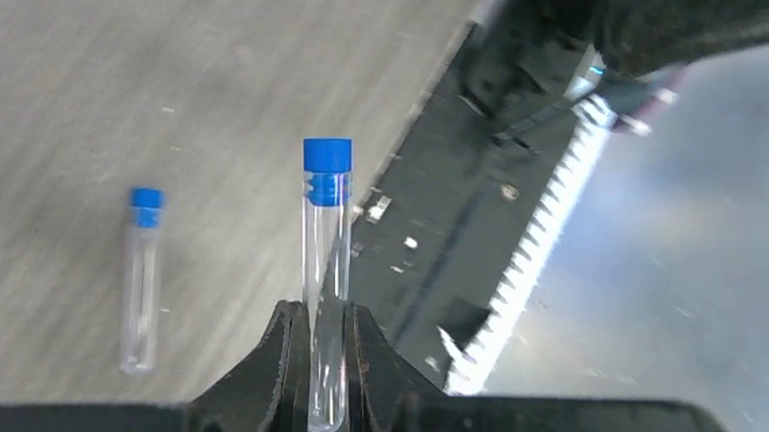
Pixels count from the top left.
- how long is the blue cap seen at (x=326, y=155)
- 1.2 cm
